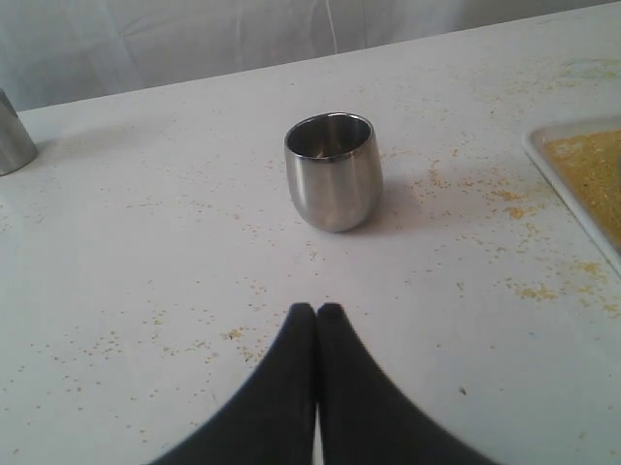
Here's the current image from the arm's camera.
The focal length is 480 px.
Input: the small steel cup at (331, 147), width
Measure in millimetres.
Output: 69
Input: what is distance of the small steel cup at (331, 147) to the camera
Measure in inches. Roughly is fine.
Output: 15
